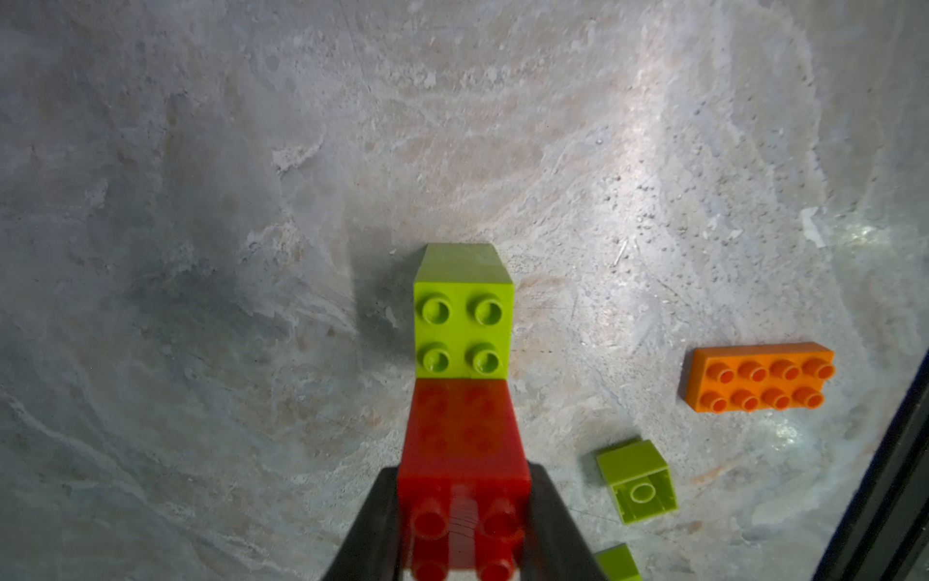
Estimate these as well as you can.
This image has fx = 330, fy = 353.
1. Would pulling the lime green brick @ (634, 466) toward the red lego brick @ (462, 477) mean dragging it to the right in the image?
no
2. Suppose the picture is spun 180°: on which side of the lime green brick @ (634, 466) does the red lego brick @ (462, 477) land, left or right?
right
